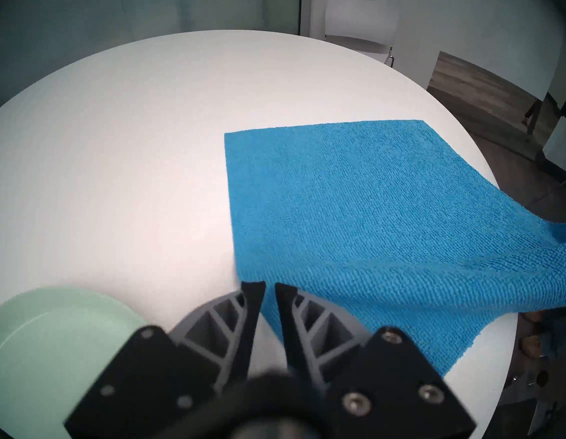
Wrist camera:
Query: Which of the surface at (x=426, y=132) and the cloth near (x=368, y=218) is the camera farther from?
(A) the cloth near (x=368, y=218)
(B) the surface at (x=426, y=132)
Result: (B) the surface at (x=426, y=132)
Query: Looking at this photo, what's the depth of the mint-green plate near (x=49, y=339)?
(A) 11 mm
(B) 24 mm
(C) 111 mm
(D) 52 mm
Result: (C) 111 mm
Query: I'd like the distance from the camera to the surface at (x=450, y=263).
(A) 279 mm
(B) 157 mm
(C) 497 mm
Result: (B) 157 mm
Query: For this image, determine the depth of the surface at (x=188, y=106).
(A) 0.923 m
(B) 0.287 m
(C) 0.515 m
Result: (B) 0.287 m
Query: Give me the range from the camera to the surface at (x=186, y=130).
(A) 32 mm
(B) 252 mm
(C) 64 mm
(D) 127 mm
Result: (B) 252 mm
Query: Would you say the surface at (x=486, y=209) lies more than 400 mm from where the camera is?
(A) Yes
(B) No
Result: (B) No
